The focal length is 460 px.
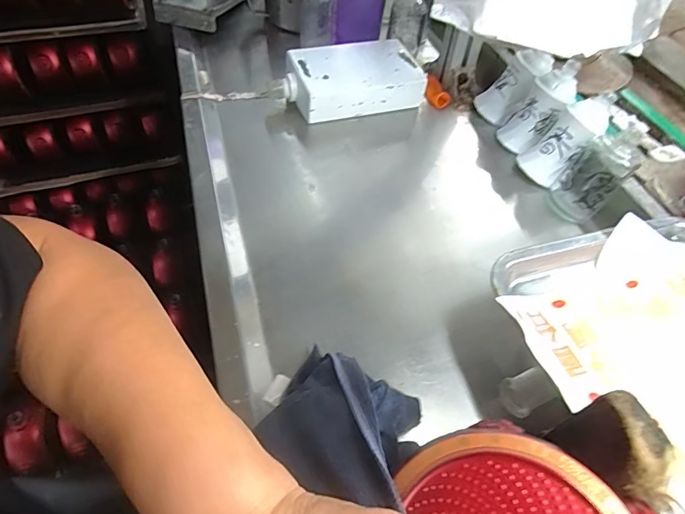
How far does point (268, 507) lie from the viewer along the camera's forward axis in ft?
0.63

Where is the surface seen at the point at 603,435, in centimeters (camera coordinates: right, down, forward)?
(14.1, 9.6, 24.7)

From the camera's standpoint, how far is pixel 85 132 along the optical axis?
3.466ft

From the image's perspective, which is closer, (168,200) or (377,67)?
(377,67)

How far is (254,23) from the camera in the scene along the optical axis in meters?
0.77

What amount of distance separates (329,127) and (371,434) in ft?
1.54

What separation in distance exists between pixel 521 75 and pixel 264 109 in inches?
13.89

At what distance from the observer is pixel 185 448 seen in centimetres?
20.4

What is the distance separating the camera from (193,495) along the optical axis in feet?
0.63

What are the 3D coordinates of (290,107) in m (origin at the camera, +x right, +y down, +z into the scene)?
(-0.072, -0.207, 0.636)

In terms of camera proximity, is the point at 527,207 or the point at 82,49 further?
the point at 82,49

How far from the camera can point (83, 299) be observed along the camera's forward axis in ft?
0.82

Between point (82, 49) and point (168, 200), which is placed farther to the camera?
point (168, 200)

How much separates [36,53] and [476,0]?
84.9cm

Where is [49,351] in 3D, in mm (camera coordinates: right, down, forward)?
(-152, 49, 238)

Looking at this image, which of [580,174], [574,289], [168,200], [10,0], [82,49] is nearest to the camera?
[574,289]

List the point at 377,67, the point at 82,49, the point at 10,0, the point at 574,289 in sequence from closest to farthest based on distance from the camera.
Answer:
the point at 574,289
the point at 377,67
the point at 10,0
the point at 82,49

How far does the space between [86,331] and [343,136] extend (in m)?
0.49

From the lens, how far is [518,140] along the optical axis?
61.0 centimetres

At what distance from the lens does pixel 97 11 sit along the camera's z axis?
841mm

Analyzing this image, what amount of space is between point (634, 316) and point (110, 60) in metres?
1.01

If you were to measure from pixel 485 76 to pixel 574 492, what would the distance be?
588 mm

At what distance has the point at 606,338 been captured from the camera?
0.38 m
